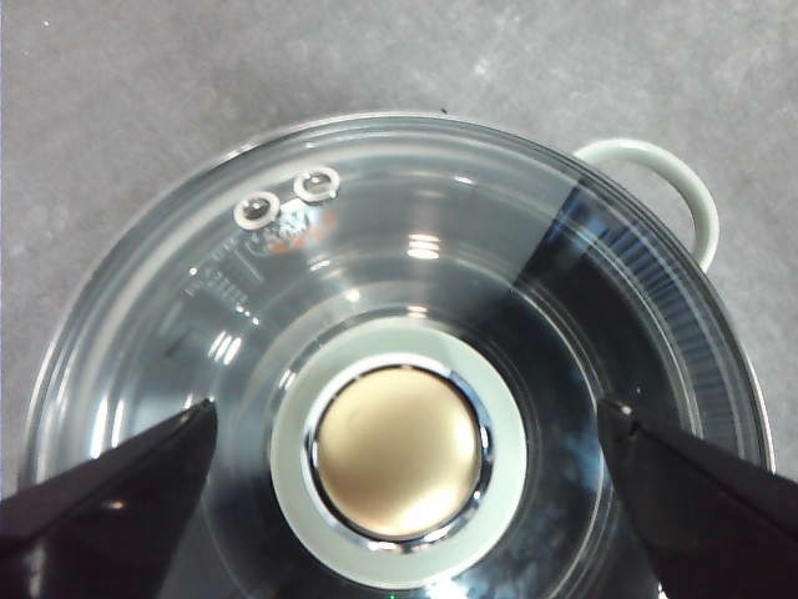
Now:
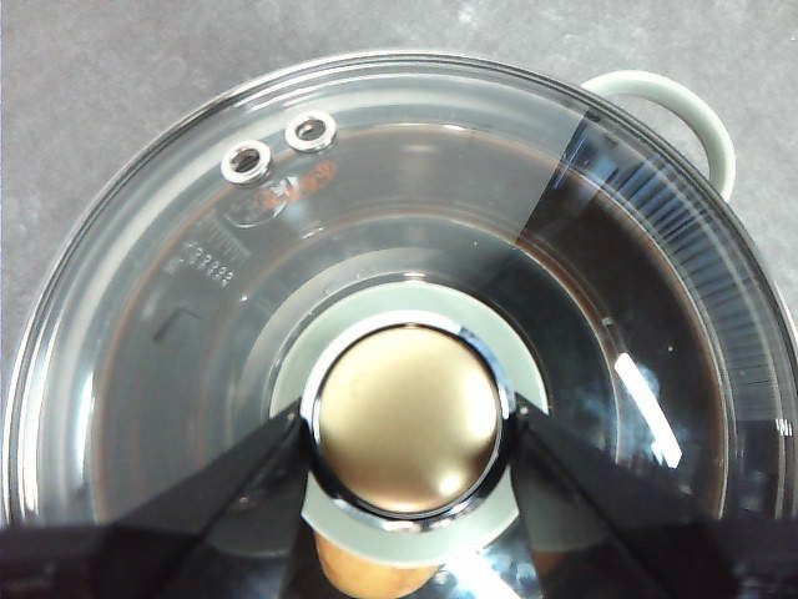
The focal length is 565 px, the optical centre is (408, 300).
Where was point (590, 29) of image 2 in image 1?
[595, 88]
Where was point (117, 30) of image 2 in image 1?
[155, 58]
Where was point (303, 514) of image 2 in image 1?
moved
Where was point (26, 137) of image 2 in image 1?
[60, 150]
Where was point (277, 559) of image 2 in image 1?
on the gripper
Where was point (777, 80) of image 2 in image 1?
[769, 147]
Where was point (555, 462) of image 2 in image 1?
on the gripper
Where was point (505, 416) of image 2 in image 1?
moved
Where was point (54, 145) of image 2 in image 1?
[86, 159]
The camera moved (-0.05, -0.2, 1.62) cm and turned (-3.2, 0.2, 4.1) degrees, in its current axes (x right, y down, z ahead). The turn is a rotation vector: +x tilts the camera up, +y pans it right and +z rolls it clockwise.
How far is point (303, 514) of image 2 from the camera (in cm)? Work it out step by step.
Same point in image 1: it moved, so can't triangulate
Depth by eye ≈ 11.8 cm
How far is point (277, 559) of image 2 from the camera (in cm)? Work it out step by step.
Same point in image 1: it moves with the camera, so can't triangulate
Depth by eye ≈ 10.2 cm
